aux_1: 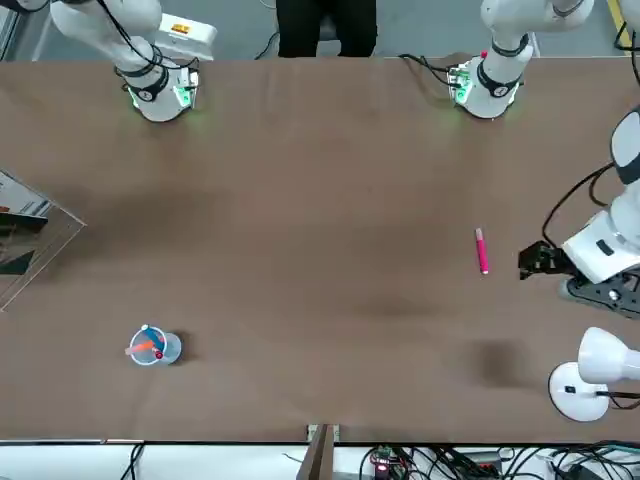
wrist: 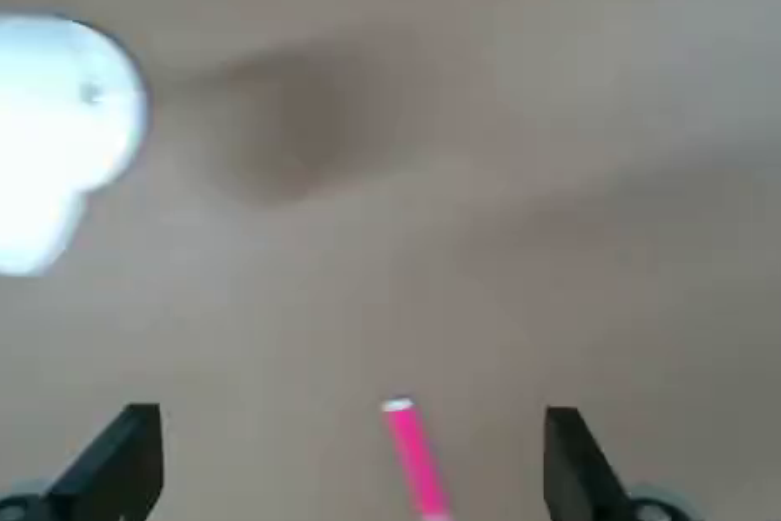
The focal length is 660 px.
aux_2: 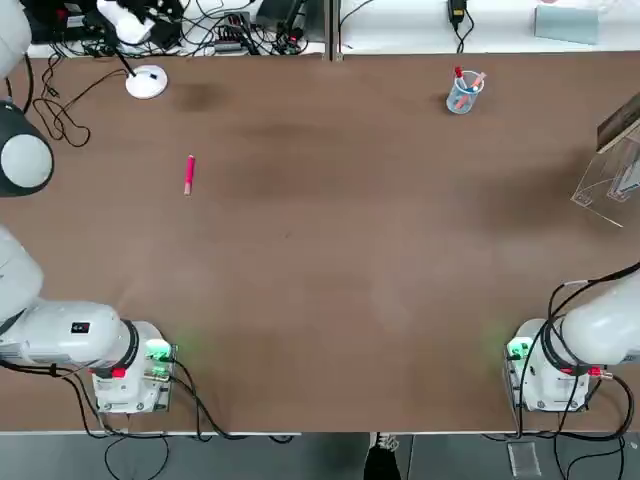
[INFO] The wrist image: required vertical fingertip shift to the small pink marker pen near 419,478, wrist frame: down: 218 mm
